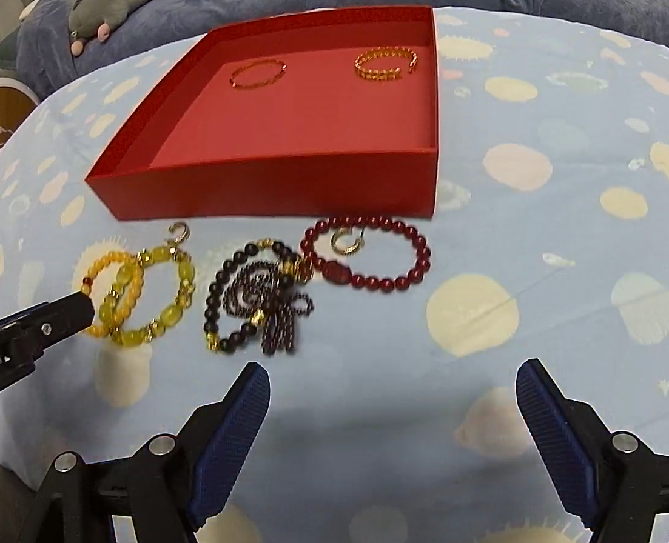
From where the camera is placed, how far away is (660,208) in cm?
18.4

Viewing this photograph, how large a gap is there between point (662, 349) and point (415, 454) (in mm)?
142

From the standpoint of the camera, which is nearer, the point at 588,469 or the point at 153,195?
the point at 588,469

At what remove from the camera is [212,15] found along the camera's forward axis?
0.783 metres

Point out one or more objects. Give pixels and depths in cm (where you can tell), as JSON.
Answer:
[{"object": "red box", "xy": [282, 186], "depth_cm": 20.5}, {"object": "thin gold bangle", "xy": [258, 75]}, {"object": "red bead bracelet", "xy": [366, 254]}, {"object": "gold cuff", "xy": [386, 63], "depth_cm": 31.7}, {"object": "yellow-green bead bracelet", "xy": [154, 293]}]

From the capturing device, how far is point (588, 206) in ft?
0.643

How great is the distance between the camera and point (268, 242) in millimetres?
218

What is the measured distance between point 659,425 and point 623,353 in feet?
0.147

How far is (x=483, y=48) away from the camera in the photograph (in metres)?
0.321

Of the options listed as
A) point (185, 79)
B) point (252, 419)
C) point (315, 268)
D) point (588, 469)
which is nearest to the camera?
point (588, 469)

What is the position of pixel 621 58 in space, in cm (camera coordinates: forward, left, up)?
(29.8, -33.2, 26.3)

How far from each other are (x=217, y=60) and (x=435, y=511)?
448 mm

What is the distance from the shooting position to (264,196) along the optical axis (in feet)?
0.706

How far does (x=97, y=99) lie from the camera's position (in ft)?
1.430

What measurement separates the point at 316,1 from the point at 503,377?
3.004ft

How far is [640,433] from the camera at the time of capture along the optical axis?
122 mm

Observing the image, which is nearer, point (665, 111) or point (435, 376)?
point (435, 376)

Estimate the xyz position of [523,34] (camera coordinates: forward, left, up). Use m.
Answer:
(0.337, -0.210, 0.283)
